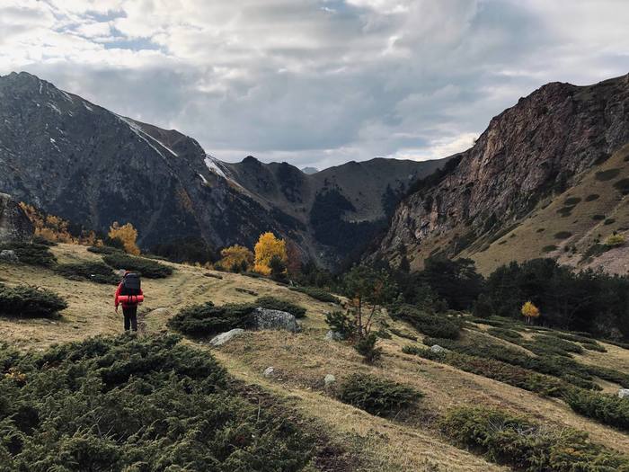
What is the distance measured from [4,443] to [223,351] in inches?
371

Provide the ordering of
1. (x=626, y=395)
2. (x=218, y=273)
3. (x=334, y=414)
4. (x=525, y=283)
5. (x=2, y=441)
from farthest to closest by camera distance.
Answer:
(x=525, y=283)
(x=218, y=273)
(x=626, y=395)
(x=334, y=414)
(x=2, y=441)

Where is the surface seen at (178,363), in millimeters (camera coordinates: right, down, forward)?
(-3758, 3522, 11039)

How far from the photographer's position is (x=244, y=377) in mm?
12336

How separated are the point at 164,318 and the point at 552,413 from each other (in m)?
18.2

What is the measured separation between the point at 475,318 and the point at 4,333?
45416 mm

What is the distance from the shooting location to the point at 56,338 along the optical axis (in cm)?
1417

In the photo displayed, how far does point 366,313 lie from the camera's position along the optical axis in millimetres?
34031

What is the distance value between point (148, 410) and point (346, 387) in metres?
6.22

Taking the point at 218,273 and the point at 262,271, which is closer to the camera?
the point at 218,273

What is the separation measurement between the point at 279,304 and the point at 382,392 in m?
17.0

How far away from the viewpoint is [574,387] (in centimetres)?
1770

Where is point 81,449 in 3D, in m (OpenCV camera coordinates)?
(-3.44, 3.15, 5.91)

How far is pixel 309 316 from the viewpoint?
97.1 feet

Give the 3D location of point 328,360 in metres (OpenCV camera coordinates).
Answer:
(0.51, 4.60, 14.74)

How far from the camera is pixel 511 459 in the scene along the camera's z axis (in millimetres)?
9266

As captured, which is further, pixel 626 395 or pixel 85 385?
pixel 626 395

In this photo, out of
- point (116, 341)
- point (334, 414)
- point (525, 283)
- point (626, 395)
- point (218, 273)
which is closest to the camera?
point (334, 414)

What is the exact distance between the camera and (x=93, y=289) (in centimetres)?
2725

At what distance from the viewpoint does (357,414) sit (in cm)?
1045

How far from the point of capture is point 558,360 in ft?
89.3

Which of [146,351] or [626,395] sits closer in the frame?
[146,351]

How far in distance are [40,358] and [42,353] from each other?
55cm
